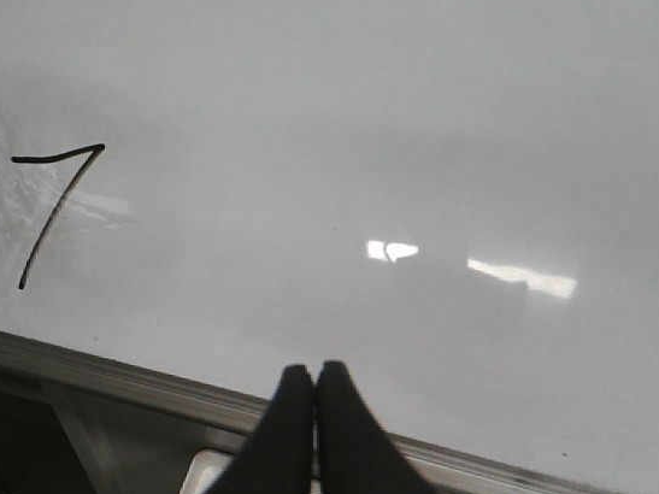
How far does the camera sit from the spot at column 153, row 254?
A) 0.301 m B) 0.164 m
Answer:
A
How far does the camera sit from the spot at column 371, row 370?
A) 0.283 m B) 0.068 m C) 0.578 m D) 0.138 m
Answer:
A
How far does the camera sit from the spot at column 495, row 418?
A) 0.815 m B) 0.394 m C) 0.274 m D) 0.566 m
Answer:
C
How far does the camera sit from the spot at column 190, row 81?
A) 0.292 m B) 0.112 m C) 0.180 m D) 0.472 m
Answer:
A
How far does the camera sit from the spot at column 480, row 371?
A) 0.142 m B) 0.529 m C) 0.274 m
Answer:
C
